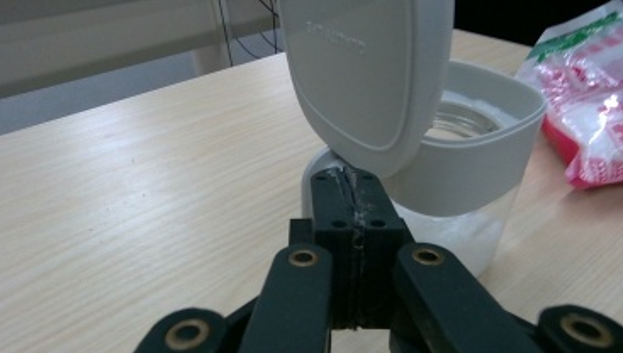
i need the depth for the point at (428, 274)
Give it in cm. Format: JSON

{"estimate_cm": 7}

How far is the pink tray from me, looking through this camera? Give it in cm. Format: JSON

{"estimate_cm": null}

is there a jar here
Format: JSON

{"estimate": true}

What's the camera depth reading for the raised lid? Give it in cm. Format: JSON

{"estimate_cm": 11}

